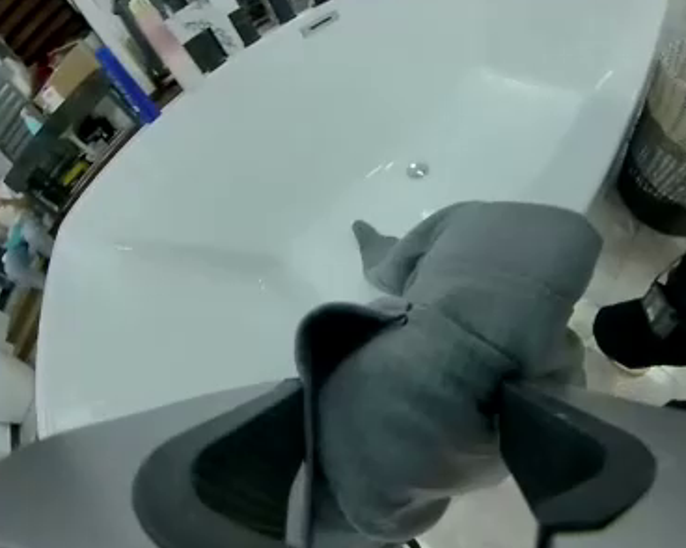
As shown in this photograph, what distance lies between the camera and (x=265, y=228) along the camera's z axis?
75.1cm

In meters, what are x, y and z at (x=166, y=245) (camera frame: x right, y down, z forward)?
(-0.404, -0.058, 0.618)

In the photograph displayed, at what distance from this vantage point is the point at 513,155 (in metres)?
0.683

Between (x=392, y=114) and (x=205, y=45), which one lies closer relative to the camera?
(x=392, y=114)

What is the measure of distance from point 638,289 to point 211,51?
108.59 inches

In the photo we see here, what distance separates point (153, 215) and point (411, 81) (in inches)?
31.17

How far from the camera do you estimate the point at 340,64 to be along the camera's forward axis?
0.618 meters

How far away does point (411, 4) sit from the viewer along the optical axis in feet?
1.953

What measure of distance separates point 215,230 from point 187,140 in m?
0.217

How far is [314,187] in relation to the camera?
76.6 centimetres

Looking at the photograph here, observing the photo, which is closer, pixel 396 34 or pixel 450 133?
pixel 396 34

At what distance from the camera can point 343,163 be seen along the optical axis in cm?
77.4

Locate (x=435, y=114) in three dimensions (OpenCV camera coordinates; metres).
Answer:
(0.301, -0.549, 0.837)

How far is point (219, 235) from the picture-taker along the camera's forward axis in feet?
2.265

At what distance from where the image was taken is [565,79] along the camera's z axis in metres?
0.628

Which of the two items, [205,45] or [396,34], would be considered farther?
[205,45]

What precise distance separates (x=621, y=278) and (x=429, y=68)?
0.853m

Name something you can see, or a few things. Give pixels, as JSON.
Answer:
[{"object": "grey cloth", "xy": [455, 325]}]
